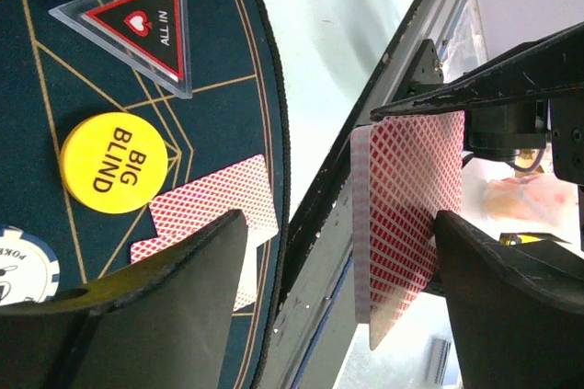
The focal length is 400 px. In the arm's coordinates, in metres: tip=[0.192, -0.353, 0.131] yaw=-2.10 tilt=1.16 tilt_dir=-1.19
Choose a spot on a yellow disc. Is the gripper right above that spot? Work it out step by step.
Yellow disc: at (114, 152)
Spot straight below the gripper: (336, 216)
Gap right in the image ≈ -0.026 m
Gap up in the image ≈ 0.023 m
Image right, in the arm's axes = (cos(yaw), sin(yaw)) = (cos(-2.10), sin(-2.10)) = (-0.505, -0.863)
Image up, in the arm's axes = (-sin(yaw), cos(yaw)) = (0.863, -0.505)
Move = gap right × image right + gap up × image up = -0.026 × (-0.505, -0.863) + 0.023 × (0.863, -0.505) = (0.033, 0.011) m
New position = tip + move = (0.192, -0.353) + (0.033, 0.011) = (0.225, -0.342) m
Distance to move = √(0.033² + 0.011²) = 0.035 m
Lined up (within 0.02 m)? 0.035 ≥ 0.02, so no
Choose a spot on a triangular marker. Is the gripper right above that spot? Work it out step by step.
Triangular marker: at (130, 17)
Spot straight below the gripper: (336, 216)
Gap right in the image ≈ -0.018 m
Gap up in the image ≈ 0.089 m
Image right, in the arm's axes = (cos(yaw), sin(yaw)) = (cos(-2.10), sin(-2.10)) = (-0.505, -0.863)
Image up, in the arm's axes = (-sin(yaw), cos(yaw)) = (0.863, -0.505)
Move = gap right × image right + gap up × image up = -0.018 × (-0.505, -0.863) + 0.089 × (0.863, -0.505) = (0.086, -0.029) m
New position = tip + move = (0.192, -0.353) + (0.086, -0.029) = (0.278, -0.382) m
Distance to move = √(0.086² + (-0.029)²) = 0.091 m
Lined up (within 0.02 m)? 0.091 ≥ 0.02, so no
